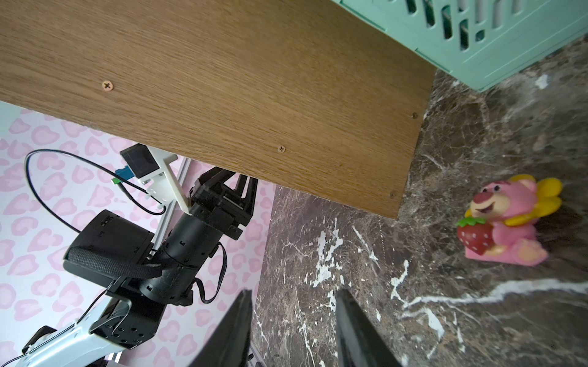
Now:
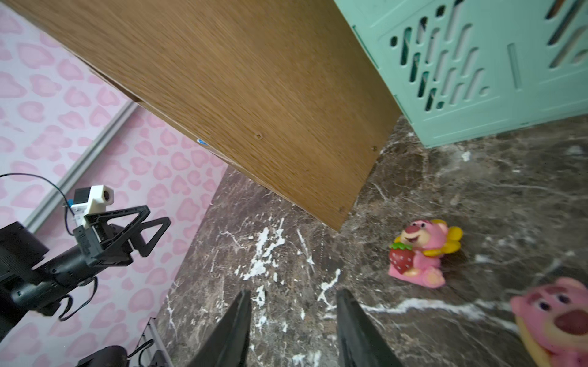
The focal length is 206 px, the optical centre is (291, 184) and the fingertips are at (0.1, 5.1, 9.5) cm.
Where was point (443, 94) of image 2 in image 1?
[479, 22]
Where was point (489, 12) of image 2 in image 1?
out of view
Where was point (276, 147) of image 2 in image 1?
[301, 153]
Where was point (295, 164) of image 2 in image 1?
[326, 163]
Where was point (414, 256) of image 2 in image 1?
[492, 230]
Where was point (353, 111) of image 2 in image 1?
[376, 85]
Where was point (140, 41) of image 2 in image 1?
[162, 108]
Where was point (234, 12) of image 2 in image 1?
[228, 46]
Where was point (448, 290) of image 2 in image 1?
[561, 264]
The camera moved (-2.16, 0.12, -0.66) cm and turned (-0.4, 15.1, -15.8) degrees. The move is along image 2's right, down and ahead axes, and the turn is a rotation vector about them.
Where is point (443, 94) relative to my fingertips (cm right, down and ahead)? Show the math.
In image 1: (479, 22)
Lens distortion: small, but non-square pixels can throw off triangulation
Estimated depth ≈ 19.2 cm
Right of the camera ≈ 14.2 cm
Down from the camera ≈ -7.8 cm
From the fingertips = (right, down, depth) - fingertips = (14.2, -7.8, 19.2) - (0.1, 5.1, 9.5) = (14.1, -12.9, 9.7) cm
Between the fingers? no
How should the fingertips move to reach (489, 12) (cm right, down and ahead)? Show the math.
In image 1: out of view, so can't triangulate
Estimated depth ≈ 13.5 cm
Right of the camera ≈ 13.0 cm
Down from the camera ≈ -10.6 cm
From the fingertips = (right, down, depth) - fingertips = (13.0, -10.6, 13.5) - (0.1, 5.1, 9.5) = (12.9, -15.7, 4.0) cm
Between the fingers? no
